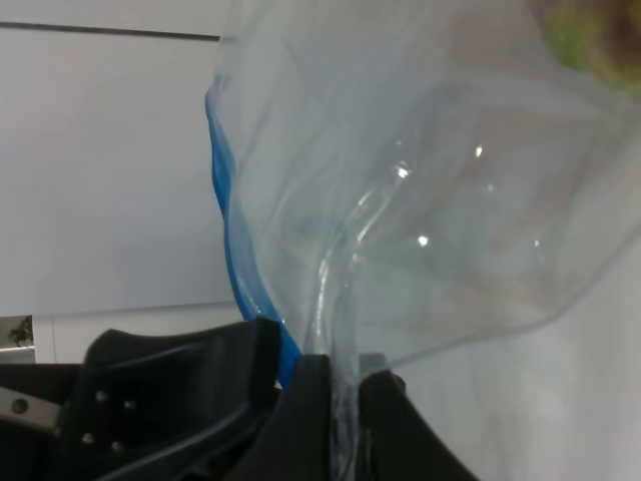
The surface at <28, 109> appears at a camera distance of 753 millimeters.
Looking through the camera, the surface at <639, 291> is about 225 millimeters away.
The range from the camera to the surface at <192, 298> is 972 millimeters.
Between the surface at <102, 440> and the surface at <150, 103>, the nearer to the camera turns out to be the surface at <102, 440>.
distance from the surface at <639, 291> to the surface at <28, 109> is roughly 734 millimeters
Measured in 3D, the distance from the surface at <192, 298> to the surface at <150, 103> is 331 millimeters.
